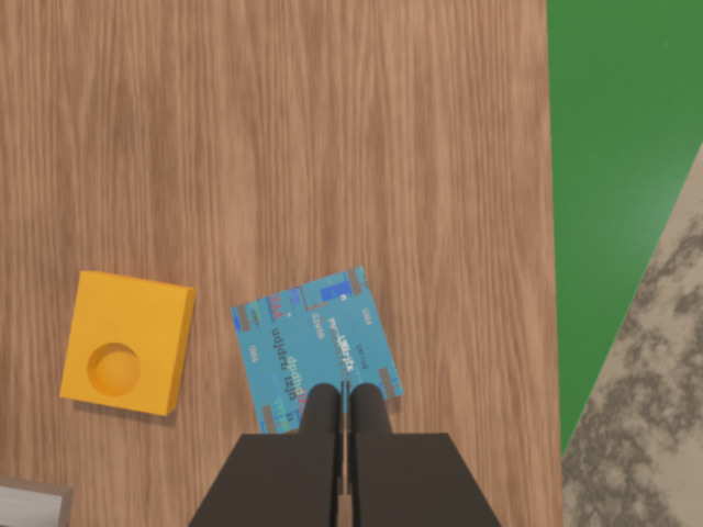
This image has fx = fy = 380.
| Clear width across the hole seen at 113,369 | 1.1 inches |
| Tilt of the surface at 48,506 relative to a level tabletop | 0 degrees |
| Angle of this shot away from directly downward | 1 degree |
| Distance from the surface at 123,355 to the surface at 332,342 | 4.5 inches |
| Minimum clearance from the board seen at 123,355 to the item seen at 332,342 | 0.8 inches |
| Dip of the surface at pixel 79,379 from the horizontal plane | 0 degrees |
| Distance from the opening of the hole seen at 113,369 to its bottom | 0.3 inches |
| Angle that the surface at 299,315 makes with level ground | 12 degrees |
